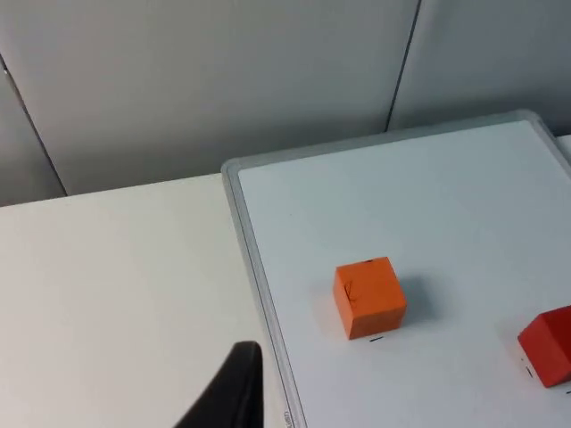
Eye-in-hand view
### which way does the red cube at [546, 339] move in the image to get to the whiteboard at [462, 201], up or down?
Up

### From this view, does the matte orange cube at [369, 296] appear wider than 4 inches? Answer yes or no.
No

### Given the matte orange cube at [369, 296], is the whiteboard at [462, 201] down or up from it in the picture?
Up

